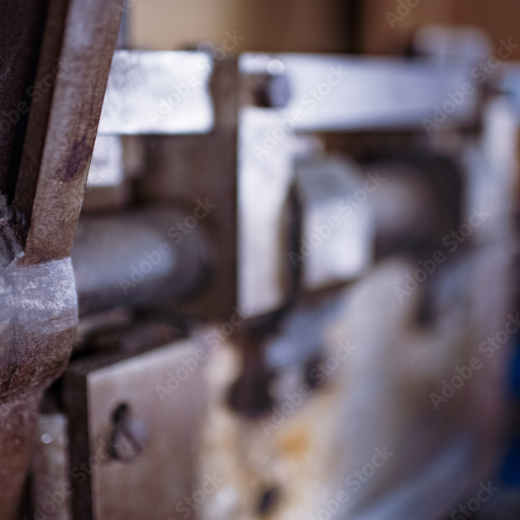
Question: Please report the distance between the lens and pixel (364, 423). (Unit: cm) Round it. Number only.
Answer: 55

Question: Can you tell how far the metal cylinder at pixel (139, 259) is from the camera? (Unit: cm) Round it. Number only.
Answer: 40

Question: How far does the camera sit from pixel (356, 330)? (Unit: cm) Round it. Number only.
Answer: 54

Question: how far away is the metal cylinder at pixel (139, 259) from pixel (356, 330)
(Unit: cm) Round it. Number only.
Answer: 17

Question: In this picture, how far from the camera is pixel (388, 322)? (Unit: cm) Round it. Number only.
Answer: 56

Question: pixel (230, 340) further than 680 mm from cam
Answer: no

